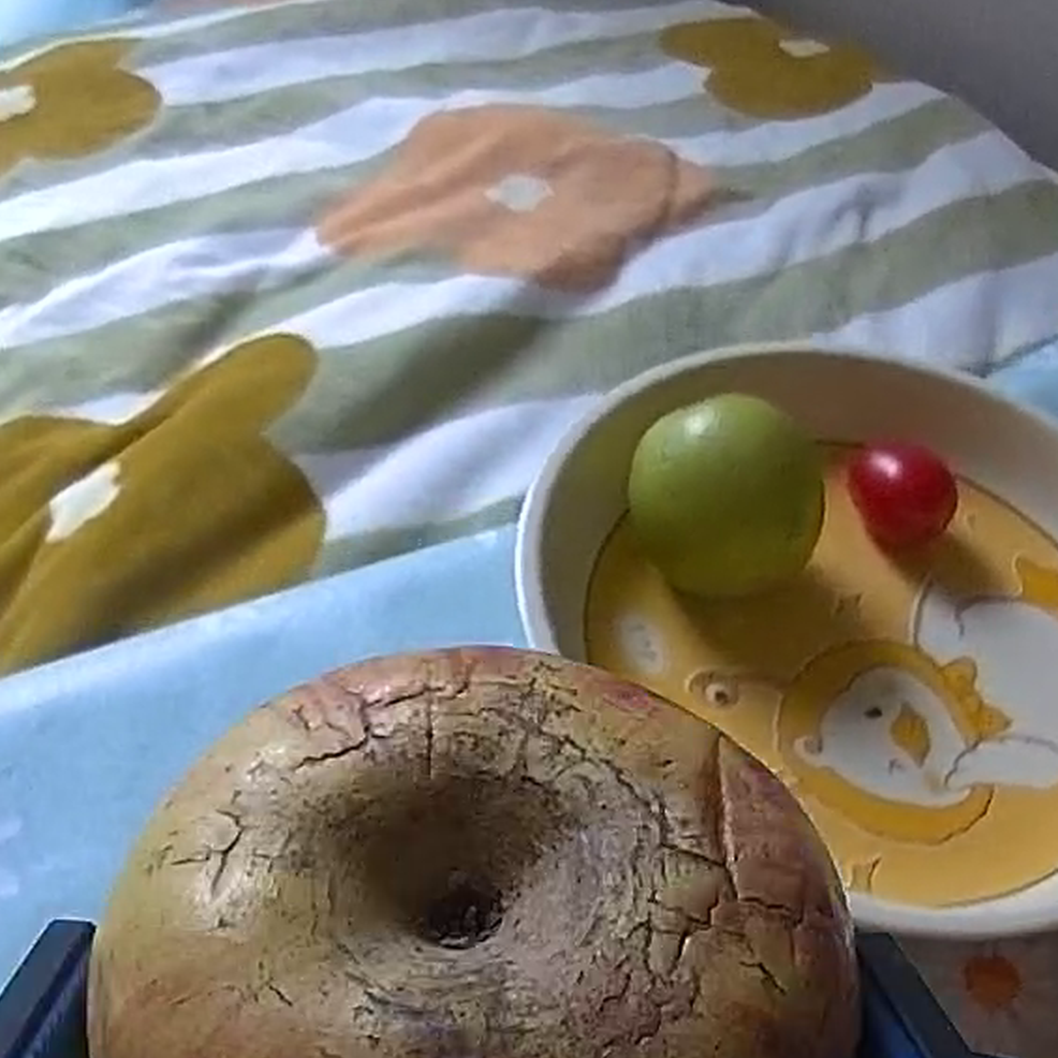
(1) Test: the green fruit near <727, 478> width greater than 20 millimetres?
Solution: yep
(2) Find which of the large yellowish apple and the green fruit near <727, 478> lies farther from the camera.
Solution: the green fruit
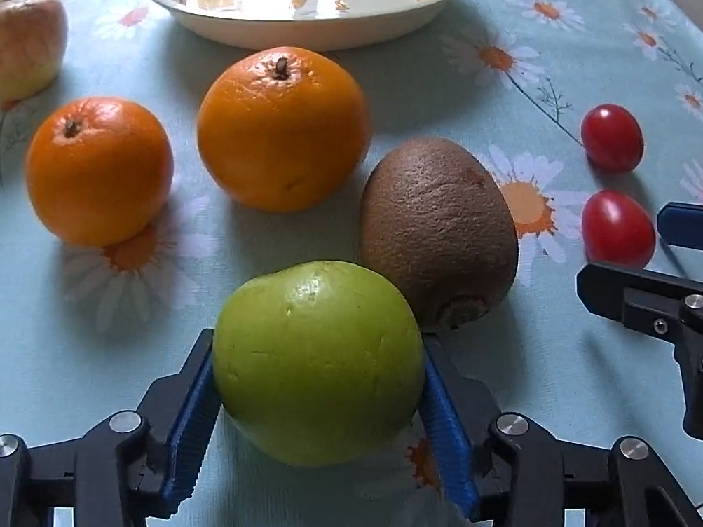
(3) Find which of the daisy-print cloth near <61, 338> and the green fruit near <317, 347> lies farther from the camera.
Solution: the daisy-print cloth
